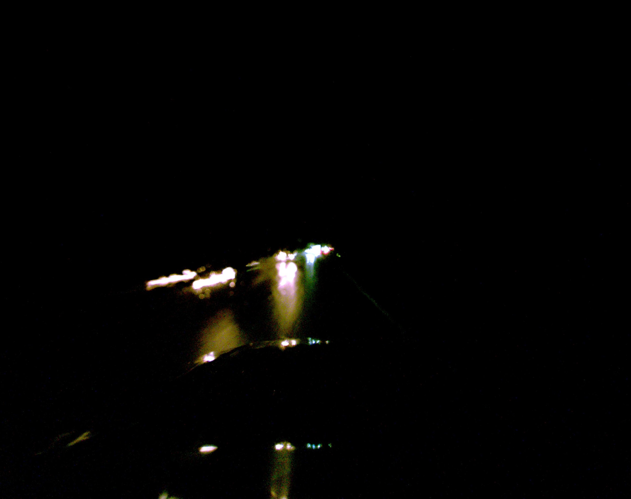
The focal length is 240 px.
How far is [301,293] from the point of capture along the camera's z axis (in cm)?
808

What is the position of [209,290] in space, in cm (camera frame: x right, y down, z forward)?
(-367, 140, 783)

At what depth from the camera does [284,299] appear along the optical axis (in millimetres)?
7281

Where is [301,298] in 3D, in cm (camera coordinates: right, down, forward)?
(-59, 157, 741)

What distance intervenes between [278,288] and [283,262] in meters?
20.6

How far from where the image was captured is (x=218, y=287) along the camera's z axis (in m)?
7.96

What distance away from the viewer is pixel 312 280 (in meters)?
11.5

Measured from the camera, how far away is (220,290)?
7.91 m

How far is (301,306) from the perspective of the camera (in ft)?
21.5

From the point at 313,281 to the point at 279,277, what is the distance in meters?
2.27

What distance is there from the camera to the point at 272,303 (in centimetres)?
676

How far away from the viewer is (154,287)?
9.87 m

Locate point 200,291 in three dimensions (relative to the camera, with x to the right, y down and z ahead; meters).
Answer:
(-3.93, 1.42, 7.79)

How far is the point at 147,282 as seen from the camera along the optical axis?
11438 millimetres
